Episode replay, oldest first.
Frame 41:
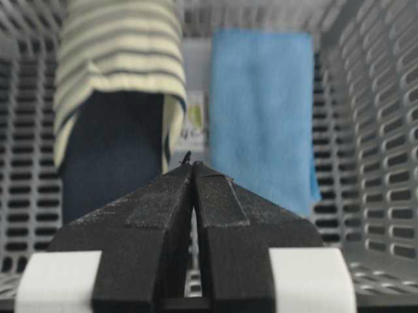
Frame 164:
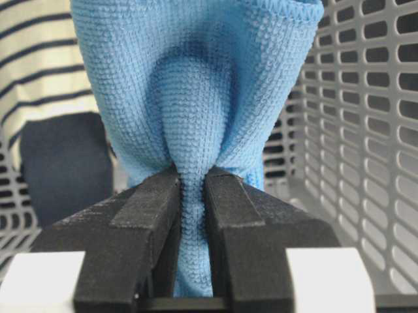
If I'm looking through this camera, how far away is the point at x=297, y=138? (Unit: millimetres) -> Approximately 476 mm.
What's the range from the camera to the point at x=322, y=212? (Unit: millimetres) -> Looks like 430 mm.
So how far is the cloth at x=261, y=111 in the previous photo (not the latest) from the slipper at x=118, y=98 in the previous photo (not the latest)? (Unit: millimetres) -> Close to 128 mm.
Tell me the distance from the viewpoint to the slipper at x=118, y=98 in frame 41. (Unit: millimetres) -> I'd say 372 mm.
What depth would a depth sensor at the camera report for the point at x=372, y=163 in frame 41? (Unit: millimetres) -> It's 414 mm away.
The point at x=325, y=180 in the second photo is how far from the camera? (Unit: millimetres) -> Approximately 411 mm.
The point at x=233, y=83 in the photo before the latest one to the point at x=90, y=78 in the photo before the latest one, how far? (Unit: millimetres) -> Just about 117 mm.
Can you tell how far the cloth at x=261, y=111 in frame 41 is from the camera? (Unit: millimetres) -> Around 341 mm.
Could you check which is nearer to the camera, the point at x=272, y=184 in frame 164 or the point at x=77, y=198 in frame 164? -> The point at x=77, y=198 in frame 164 is nearer the lens.
